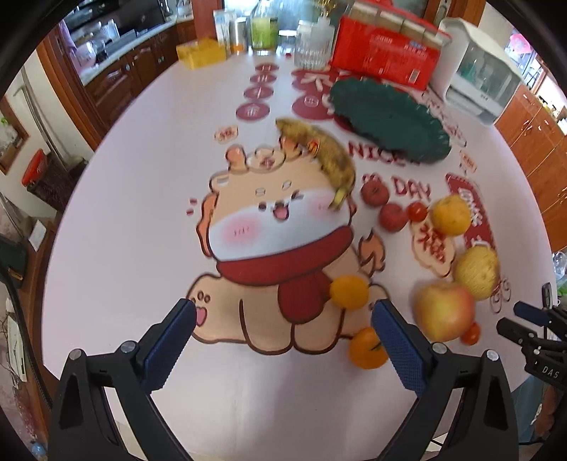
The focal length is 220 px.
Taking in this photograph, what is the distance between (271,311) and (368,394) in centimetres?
13.4

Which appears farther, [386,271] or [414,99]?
[414,99]

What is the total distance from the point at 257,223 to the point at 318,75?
1.311 ft

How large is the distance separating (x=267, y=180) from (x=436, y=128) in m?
0.356

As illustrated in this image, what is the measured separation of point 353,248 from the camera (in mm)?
224

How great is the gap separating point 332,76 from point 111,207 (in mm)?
505

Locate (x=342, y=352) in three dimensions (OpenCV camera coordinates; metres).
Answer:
(0.058, 0.107, 0.183)

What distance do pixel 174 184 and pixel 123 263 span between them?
11.8 cm

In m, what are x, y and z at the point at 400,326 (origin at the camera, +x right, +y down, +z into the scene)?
(0.053, 0.039, 0.083)

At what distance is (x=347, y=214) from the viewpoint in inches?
9.45

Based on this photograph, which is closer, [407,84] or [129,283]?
[129,283]

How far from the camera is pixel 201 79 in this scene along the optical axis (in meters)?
0.367

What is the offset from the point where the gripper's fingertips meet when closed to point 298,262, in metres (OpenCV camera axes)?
(0.016, -0.012, 0.086)

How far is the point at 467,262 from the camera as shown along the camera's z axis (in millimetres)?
184

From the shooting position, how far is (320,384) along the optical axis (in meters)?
0.170

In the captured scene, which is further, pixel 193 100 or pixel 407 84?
pixel 407 84

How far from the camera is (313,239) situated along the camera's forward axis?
227 mm

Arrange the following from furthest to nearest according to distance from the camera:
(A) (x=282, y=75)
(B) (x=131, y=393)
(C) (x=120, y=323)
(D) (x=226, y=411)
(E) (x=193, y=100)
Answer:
(A) (x=282, y=75), (E) (x=193, y=100), (C) (x=120, y=323), (D) (x=226, y=411), (B) (x=131, y=393)

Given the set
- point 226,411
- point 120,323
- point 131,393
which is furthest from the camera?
point 120,323

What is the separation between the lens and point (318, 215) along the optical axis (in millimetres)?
237

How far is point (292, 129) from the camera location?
0.260m

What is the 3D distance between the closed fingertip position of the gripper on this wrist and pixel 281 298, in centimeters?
7.4

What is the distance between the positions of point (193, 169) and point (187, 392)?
262 millimetres

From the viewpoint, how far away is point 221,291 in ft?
0.663

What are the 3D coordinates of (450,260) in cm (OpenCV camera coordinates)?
(22.2, 2.7, 22.2)

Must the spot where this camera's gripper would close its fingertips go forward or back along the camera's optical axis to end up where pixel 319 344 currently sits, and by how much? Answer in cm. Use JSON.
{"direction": "forward", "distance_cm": 5.5}

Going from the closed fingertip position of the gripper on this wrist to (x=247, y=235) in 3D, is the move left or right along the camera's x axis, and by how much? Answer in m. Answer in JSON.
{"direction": "left", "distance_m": 0.036}
